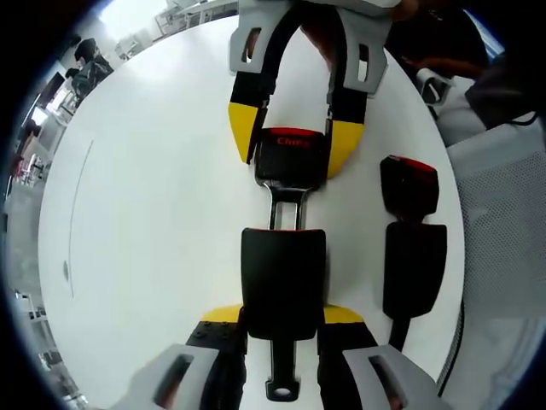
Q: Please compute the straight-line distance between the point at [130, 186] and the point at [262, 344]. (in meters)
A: 0.20 meters.
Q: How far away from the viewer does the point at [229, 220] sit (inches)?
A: 5 inches.
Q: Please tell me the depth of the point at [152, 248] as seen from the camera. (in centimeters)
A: 13 centimeters.
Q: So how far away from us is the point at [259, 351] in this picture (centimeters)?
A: 12 centimeters.
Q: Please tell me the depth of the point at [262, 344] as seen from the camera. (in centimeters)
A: 12 centimeters.
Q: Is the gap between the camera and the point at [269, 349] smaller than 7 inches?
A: Yes.
